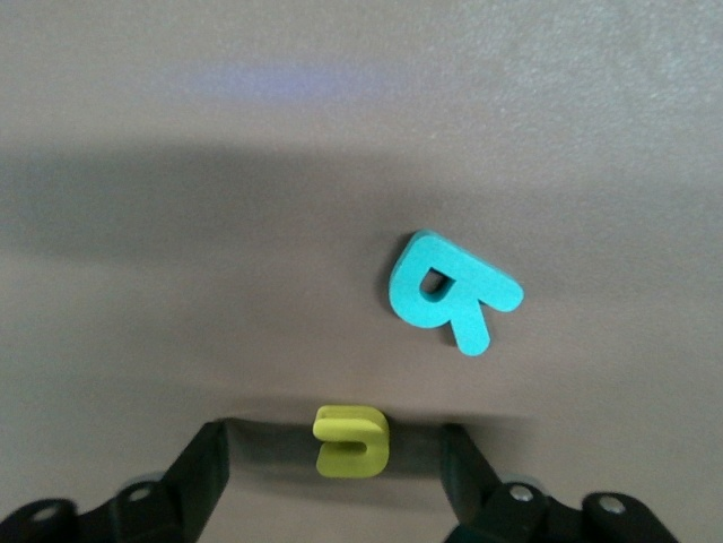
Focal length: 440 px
<question>Would you say the lime letter at pixel (353, 440) lies more than 22 cm from where the camera is?</question>
<answer>nope</answer>
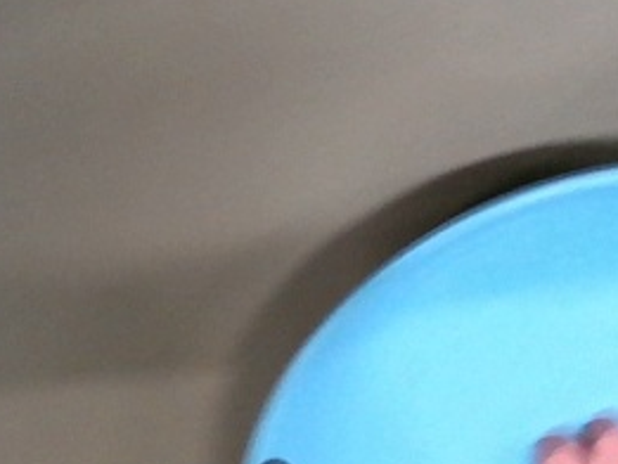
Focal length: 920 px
<question>Would you say point (484, 112) lies more than 12 cm from where the camera is?</question>
<answer>yep</answer>
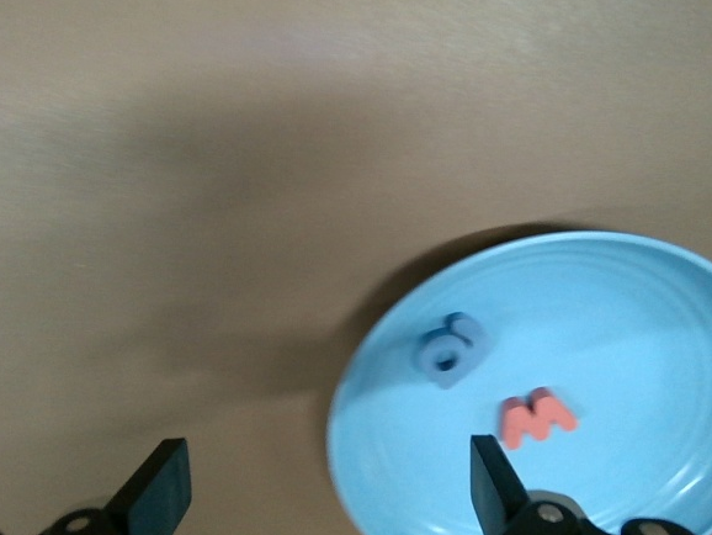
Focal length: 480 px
<question>Would you say point (501, 296) lies more than 13 cm from where the camera is?</question>
<answer>yep</answer>
